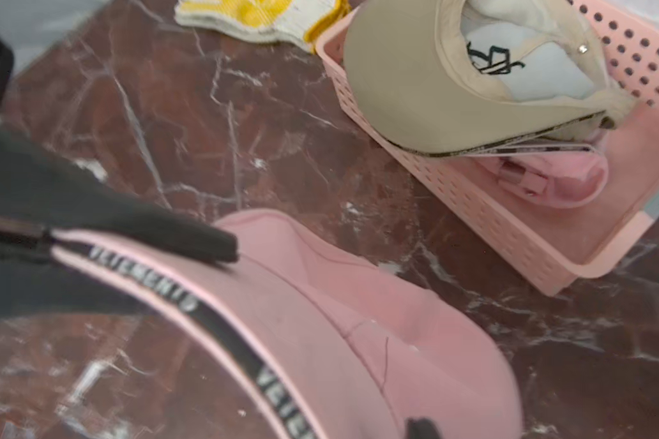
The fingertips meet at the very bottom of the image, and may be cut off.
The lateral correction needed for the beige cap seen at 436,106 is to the right.
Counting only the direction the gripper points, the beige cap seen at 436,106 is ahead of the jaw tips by 25.1 centimetres.
